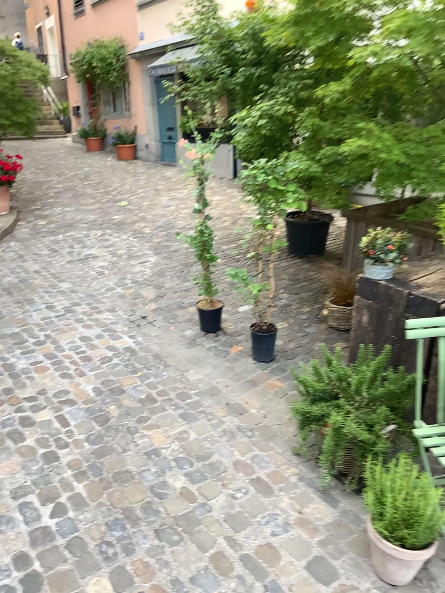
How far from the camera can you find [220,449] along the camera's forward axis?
2.35 m

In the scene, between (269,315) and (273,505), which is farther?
(269,315)

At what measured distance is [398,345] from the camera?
7.78 feet

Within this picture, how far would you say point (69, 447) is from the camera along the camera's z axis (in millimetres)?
2324

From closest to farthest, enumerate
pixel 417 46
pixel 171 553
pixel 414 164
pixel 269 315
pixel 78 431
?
1. pixel 171 553
2. pixel 417 46
3. pixel 78 431
4. pixel 414 164
5. pixel 269 315

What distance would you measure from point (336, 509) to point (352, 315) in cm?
98

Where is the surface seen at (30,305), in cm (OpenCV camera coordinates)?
(-155, 13, 400)

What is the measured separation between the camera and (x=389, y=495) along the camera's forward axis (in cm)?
165

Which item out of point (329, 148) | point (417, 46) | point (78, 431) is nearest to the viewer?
point (417, 46)

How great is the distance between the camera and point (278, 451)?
2.35 meters

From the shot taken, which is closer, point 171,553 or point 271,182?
point 171,553

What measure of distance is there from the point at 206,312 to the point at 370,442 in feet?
5.35

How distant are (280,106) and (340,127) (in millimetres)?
521

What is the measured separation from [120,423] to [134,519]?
2.14ft

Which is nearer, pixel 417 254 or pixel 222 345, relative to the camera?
pixel 417 254

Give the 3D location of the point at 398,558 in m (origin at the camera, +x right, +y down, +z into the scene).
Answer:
(0.59, 0.90, 1.65)

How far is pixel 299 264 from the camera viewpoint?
499 centimetres

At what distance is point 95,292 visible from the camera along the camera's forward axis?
4340 millimetres

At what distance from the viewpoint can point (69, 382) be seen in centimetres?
288

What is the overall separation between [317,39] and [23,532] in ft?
9.29

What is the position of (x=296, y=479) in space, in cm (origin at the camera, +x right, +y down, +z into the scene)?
(33, 83, 216)

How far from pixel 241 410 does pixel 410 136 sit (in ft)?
5.76

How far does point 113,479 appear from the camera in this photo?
213 centimetres
